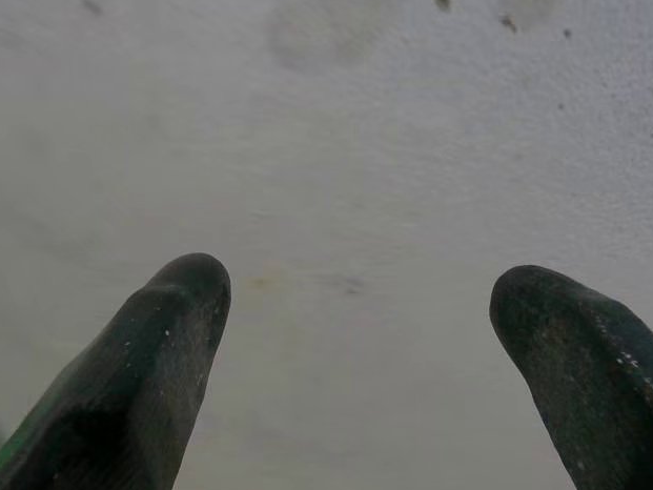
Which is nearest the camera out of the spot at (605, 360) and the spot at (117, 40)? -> spot at (605, 360)
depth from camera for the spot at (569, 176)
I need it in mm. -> 215
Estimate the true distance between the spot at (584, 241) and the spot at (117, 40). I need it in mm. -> 310
